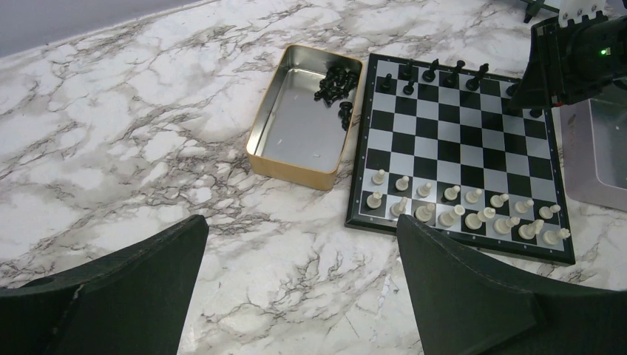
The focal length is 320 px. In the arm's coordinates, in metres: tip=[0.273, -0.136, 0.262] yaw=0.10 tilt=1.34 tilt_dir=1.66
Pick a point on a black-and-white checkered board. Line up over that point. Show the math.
Black-and-white checkered board: pixel (443, 134)
Where the gripper would land: (302, 294)
Gap right in the image ≈ 0.196 m
Gap up in the image ≈ 0.208 m
Image right, in the arm's axes = (cos(yaw), sin(yaw)) = (cos(0.10), sin(0.10)) = (0.995, 0.100)
Image up, in the arm's axes = (-sin(yaw), cos(yaw)) = (-0.100, 0.995)
Move = gap right × image right + gap up × image up = 0.196 × (0.995, 0.100) + 0.208 × (-0.100, 0.995) = (0.174, 0.227) m
Goal = tip + move = (0.273, -0.136) + (0.174, 0.227) = (0.447, 0.091) m
Distance to move = √(0.174² + 0.227²) = 0.286 m
Lined up before moving (within 0.02 m)? 0.286 ≥ 0.02, so no
